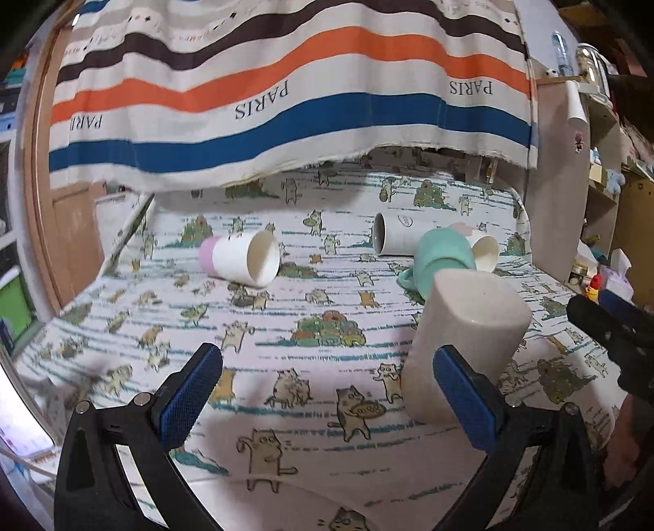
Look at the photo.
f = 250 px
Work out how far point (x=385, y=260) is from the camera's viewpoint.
It's about 45cm away.
